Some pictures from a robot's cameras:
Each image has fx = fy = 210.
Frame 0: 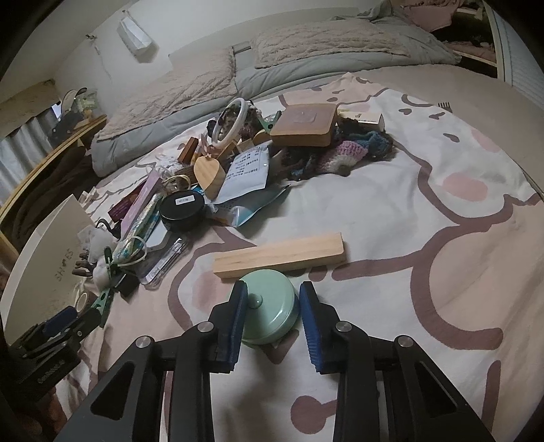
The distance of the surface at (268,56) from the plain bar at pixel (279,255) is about 87.5 cm.
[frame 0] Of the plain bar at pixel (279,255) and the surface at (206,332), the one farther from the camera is the plain bar at pixel (279,255).
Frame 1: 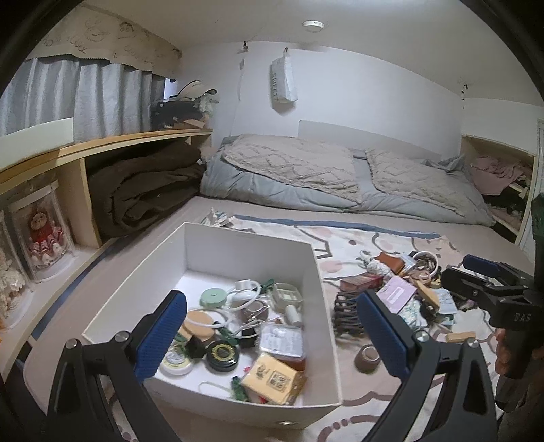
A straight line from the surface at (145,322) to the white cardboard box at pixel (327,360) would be 19.1 cm long.
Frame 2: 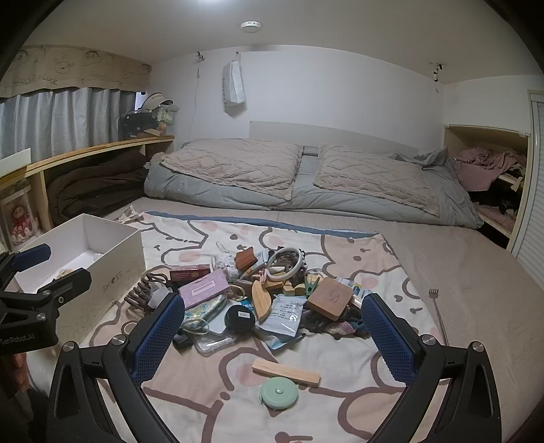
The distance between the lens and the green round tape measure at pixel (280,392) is 21.8 cm.
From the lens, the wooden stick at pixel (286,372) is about 24.7 cm away.
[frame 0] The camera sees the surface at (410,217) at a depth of 13.1 cm.
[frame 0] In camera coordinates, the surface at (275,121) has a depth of 22.3 cm.
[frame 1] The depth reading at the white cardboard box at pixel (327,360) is 19.0 cm.
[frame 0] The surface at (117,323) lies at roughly 15.4 cm from the camera.
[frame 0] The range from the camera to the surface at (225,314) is 8.8 cm.
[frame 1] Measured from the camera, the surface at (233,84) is 107.1 cm away.
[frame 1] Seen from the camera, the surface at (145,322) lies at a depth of 7.5 cm.
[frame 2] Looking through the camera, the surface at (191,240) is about 59.8 cm away.
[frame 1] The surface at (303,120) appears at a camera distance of 116.5 cm.
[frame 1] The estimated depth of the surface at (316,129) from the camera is 118.4 cm.
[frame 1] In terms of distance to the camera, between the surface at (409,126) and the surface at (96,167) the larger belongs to the surface at (409,126).
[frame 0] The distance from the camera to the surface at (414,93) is 32.5 cm.
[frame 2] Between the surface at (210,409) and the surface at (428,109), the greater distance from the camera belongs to the surface at (428,109).
